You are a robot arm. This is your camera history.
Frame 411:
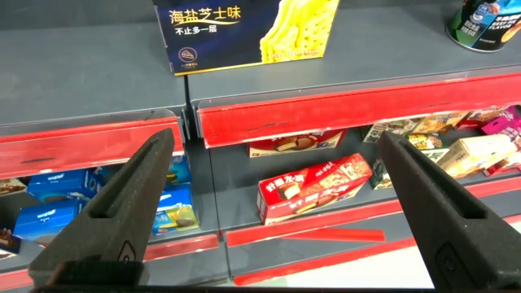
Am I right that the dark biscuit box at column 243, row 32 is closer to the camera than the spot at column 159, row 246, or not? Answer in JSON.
{"estimate": true}
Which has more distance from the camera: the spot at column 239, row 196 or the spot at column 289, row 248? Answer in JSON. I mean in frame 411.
{"estimate": "spot at column 289, row 248"}
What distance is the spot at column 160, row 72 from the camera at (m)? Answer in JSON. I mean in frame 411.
{"estimate_m": 0.288}
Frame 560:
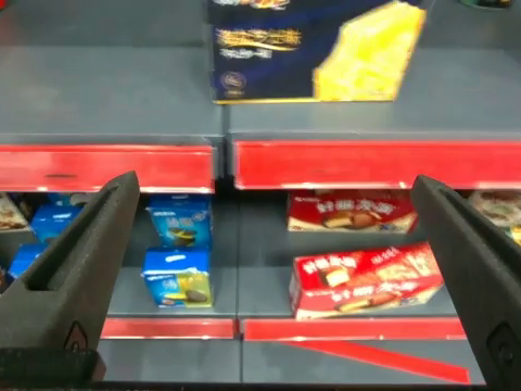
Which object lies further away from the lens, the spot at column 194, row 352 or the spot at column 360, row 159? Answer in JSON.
{"estimate": "spot at column 194, row 352"}
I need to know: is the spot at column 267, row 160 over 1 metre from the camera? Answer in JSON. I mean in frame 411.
{"estimate": false}
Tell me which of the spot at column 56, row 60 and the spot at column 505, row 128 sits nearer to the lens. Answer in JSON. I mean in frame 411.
{"estimate": "spot at column 56, row 60"}
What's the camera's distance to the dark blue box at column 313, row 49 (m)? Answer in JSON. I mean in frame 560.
{"estimate_m": 0.264}
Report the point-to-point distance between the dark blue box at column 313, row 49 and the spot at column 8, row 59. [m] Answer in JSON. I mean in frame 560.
{"estimate_m": 0.323}
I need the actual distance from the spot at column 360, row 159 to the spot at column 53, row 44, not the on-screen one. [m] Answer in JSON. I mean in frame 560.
{"estimate_m": 0.356}
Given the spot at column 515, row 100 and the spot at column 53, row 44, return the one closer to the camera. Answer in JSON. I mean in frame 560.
{"estimate": "spot at column 515, row 100"}
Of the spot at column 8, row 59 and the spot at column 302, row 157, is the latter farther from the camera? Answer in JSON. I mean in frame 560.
{"estimate": false}
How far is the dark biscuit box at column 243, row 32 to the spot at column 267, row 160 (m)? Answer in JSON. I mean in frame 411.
{"estimate_m": 0.439}
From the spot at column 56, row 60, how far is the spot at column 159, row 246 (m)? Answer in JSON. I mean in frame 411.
{"estimate_m": 0.391}
